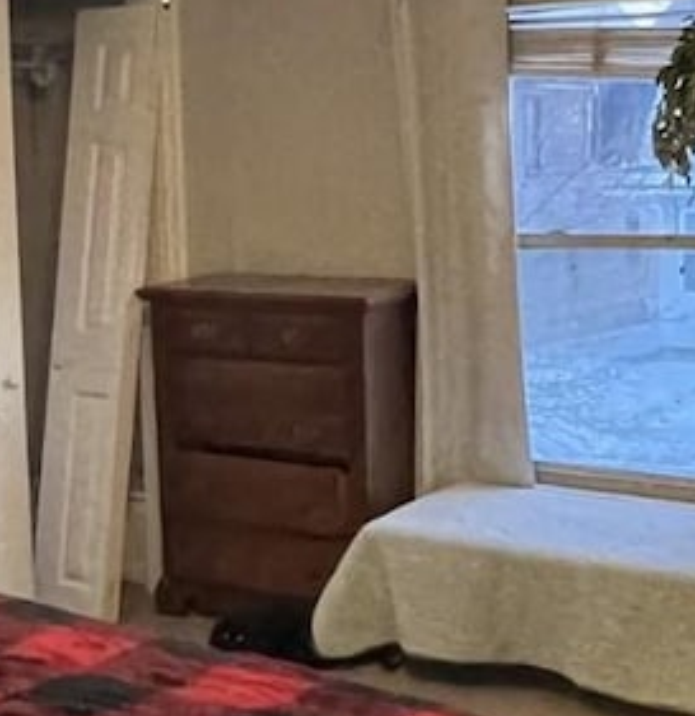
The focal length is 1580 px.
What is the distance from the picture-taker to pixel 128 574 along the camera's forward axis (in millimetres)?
5366

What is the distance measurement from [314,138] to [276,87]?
0.69 feet

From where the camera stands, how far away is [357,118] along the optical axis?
4.94 metres

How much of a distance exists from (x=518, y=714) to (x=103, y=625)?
187cm

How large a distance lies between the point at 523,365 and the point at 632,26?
1.03 metres

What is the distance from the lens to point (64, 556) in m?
5.07

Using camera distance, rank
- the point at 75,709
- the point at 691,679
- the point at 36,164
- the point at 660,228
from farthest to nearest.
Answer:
the point at 36,164 → the point at 660,228 → the point at 691,679 → the point at 75,709

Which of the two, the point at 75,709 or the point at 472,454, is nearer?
the point at 75,709

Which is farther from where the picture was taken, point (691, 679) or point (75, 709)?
point (691, 679)

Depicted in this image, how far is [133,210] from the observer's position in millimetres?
5012

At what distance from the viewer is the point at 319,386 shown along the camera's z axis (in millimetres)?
4652

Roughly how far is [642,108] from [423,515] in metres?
1.34

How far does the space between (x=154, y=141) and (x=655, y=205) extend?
5.25 ft

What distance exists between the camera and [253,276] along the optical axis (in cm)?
514

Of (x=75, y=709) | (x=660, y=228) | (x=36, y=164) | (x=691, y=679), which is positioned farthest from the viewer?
(x=36, y=164)

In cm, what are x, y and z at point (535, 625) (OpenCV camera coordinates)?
(49, 69, 411)

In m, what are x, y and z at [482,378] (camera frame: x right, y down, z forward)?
(0.40, 0.06, 4.71)

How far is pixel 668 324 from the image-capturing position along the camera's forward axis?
15.2 ft

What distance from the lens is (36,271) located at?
551cm

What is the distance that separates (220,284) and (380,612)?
1.22m

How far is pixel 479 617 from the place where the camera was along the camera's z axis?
165 inches

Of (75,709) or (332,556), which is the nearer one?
(75,709)

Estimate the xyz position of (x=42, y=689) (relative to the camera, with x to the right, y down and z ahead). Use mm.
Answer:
(-416, 451, 2151)
